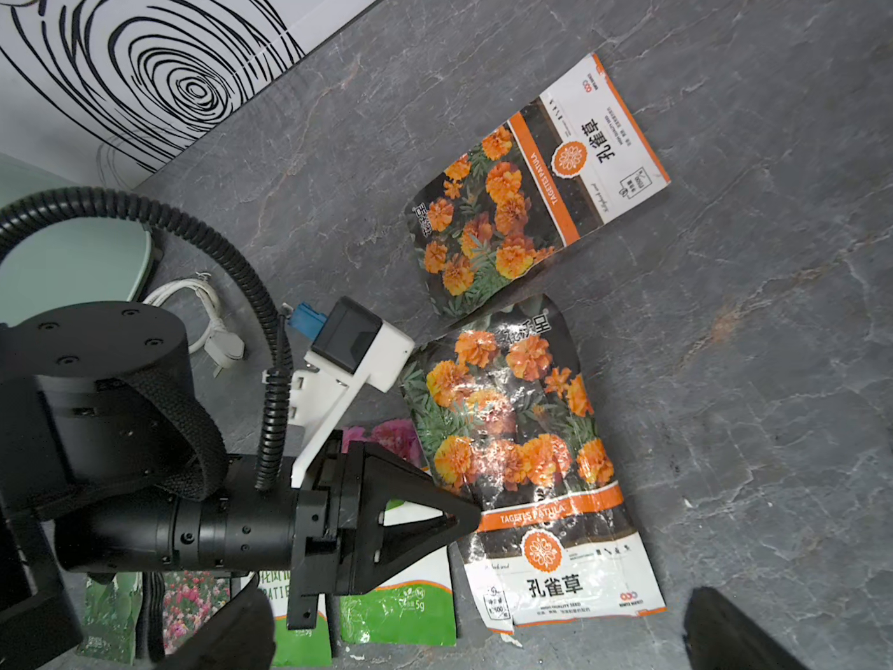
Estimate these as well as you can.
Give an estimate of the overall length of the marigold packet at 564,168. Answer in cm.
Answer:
17.4 cm
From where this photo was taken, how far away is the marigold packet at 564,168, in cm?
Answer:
29.0 cm
